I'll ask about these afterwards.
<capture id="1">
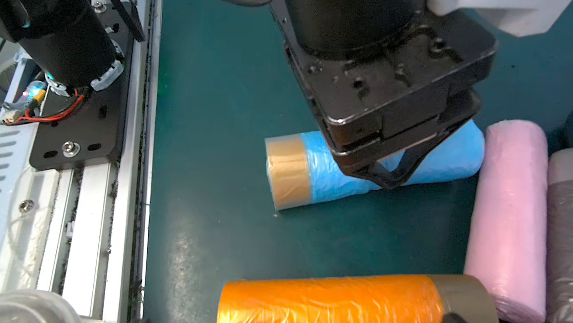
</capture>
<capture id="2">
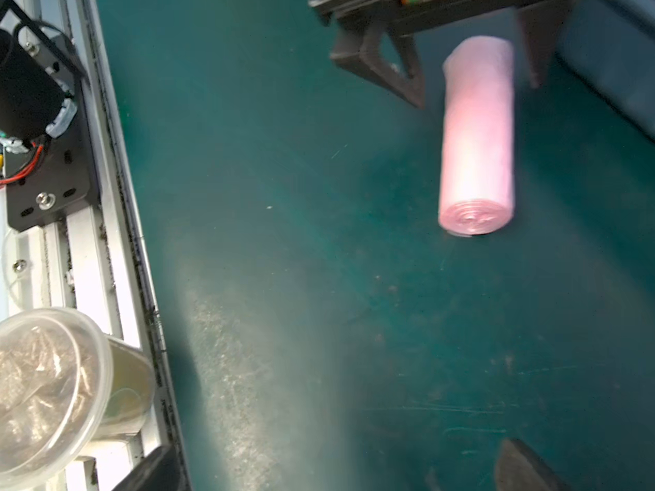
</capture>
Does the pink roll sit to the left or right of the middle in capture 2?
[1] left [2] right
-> 2
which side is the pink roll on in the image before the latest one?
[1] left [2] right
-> 2
